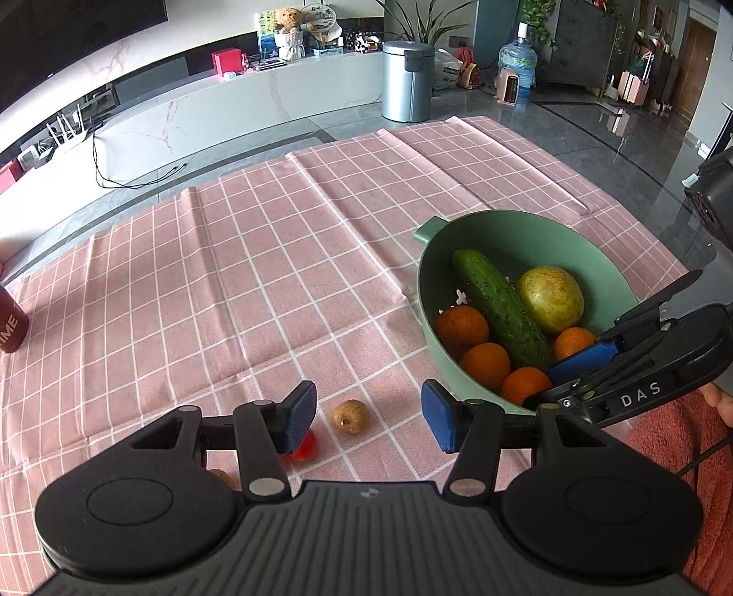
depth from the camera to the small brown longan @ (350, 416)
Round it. about 24 centimetres
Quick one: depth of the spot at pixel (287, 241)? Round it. about 38 centimetres
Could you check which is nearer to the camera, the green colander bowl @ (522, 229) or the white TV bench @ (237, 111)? the green colander bowl
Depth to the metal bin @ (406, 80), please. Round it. about 133 centimetres
